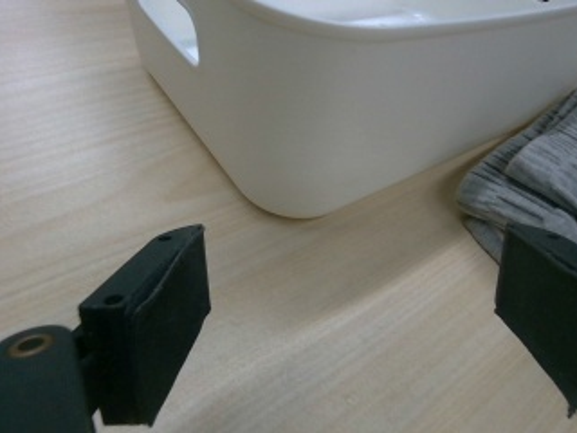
camera-to-pixel column 4, row 248 distance: 16.1 centimetres.
camera-to-pixel column 494, row 141 distance: 24.2 centimetres.
camera-to-pixel column 150, row 217 distance: 17.8 centimetres.
